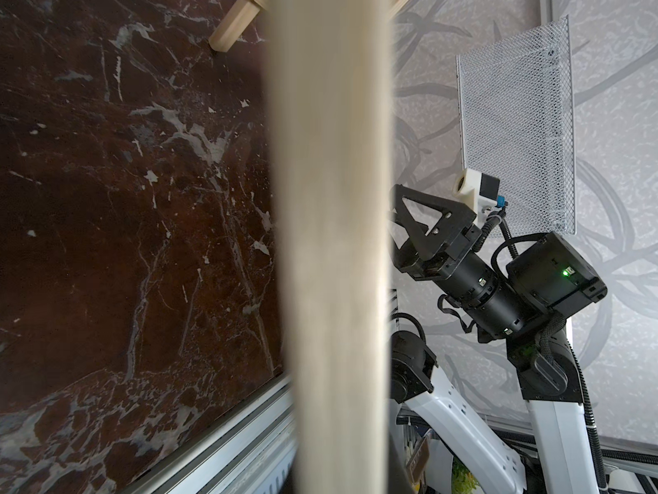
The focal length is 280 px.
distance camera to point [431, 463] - 0.067 meters
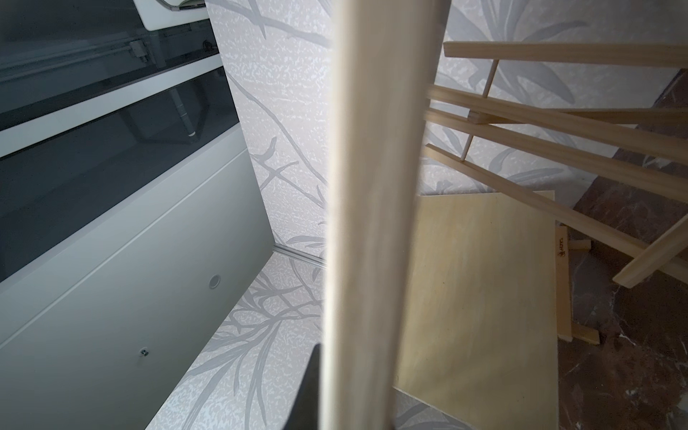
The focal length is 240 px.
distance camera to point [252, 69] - 0.685 meters
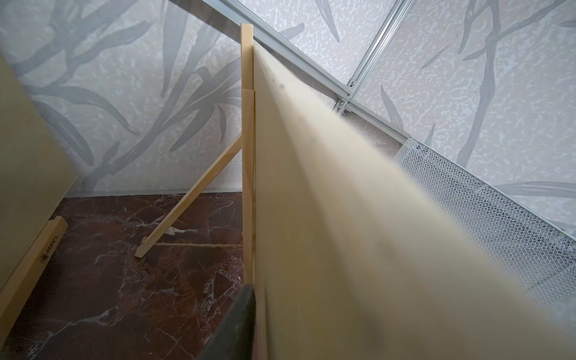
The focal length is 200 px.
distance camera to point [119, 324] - 0.268 meters
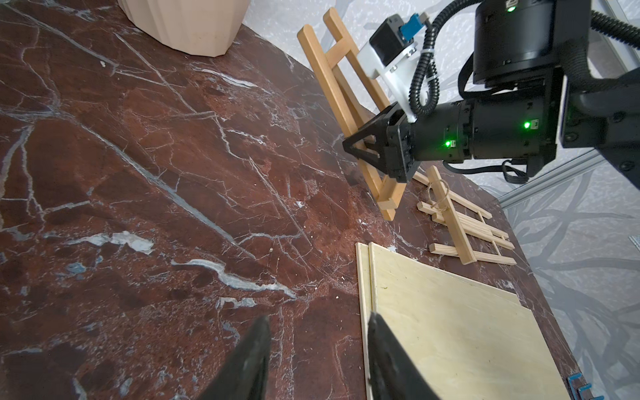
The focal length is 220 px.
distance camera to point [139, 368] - 0.163 meters
